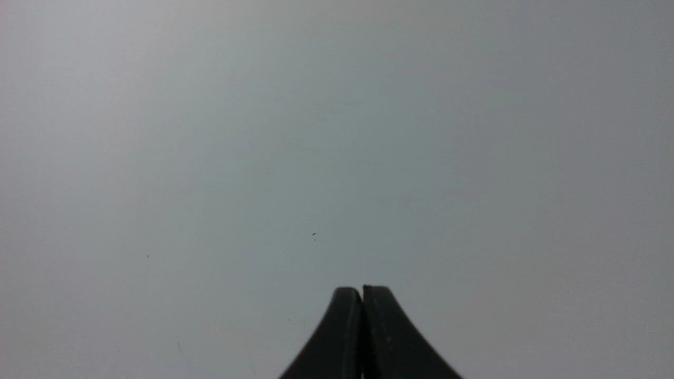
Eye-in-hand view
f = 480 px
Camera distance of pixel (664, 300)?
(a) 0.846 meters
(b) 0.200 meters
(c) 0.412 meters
(c) 0.412 meters
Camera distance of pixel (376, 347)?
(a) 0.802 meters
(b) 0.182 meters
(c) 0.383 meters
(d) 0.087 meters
(d) 0.087 meters
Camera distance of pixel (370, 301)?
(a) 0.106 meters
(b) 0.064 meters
(a) 0.106 meters
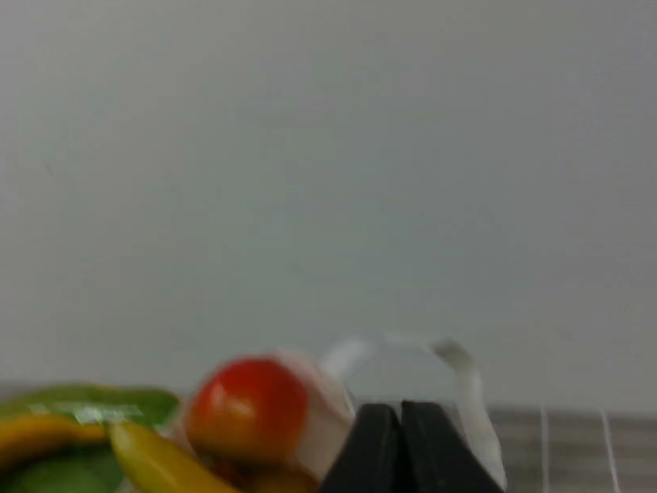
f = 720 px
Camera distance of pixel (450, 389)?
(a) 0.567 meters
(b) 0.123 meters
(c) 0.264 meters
(a) 0.567 meters
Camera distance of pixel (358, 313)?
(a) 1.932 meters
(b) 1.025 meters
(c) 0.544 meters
(c) 0.544 meters
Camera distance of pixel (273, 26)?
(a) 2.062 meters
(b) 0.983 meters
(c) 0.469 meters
(c) 0.469 meters
